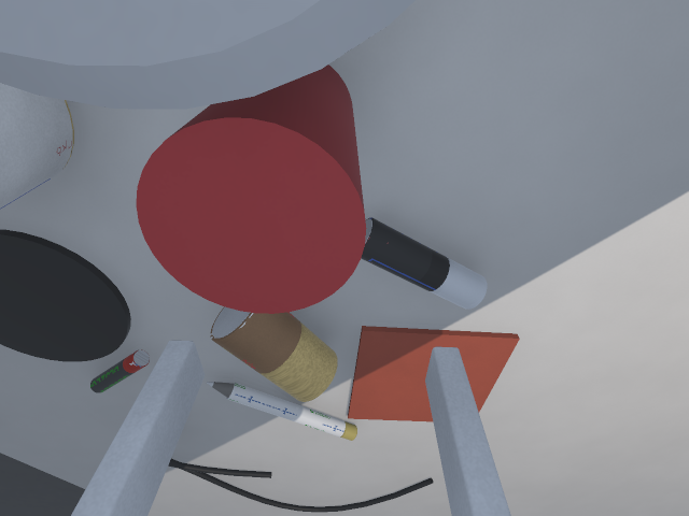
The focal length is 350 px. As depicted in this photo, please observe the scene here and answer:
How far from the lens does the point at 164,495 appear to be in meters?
0.333

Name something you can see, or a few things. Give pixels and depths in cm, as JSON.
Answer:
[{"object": "coaster", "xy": [57, 302], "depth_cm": 18.3}, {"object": "cylinder", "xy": [259, 198], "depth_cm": 6.1}, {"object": "pen", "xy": [285, 409], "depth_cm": 23.5}, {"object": "battery", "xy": [422, 266], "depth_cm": 15.5}, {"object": "tile", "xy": [405, 367], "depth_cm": 21.7}]

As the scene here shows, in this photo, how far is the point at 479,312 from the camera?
0.641 feet

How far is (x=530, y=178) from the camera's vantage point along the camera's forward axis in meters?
0.149

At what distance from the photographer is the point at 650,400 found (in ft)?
0.811

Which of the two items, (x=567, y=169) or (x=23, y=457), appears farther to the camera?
(x=23, y=457)

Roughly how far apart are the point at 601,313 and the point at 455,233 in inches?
4.13

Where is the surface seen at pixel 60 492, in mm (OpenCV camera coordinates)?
(-1574, 1306, 1963)

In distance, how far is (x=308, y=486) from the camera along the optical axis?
12.77 inches

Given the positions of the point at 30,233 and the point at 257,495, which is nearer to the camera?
the point at 30,233

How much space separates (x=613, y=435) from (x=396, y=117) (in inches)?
11.98

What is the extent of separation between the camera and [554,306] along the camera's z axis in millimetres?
193

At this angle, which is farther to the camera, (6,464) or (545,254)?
(6,464)

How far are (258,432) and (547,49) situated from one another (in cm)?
28.5

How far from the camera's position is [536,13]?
0.116 meters

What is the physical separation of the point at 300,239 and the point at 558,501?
1.422 ft

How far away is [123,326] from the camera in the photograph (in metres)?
0.194

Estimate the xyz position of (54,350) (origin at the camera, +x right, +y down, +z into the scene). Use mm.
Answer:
(-169, 54, 205)
